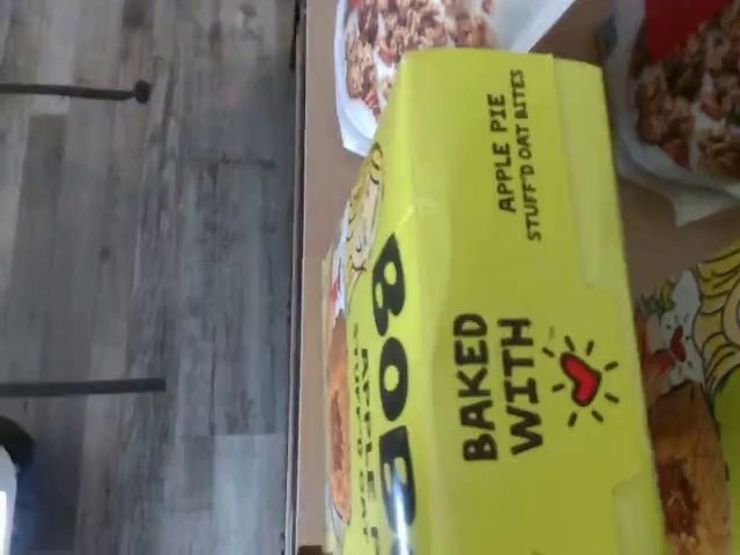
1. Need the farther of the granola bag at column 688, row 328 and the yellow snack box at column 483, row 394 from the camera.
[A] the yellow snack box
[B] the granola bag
B
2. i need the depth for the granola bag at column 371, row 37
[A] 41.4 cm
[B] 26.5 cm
B
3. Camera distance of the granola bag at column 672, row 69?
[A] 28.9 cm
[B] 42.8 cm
A
